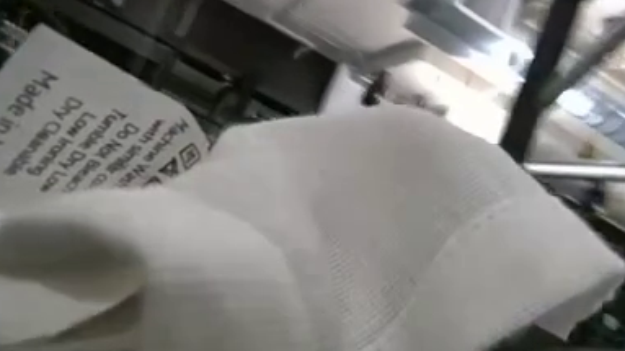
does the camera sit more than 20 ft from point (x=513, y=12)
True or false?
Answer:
False.
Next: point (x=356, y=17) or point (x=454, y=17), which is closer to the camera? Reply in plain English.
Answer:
point (x=454, y=17)
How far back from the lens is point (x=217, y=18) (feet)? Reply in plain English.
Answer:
Close to 14.4 ft.
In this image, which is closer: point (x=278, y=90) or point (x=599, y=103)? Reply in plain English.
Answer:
Going with point (x=599, y=103).
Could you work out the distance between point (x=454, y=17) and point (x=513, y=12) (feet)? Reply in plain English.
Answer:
It comes to 1.1 ft.
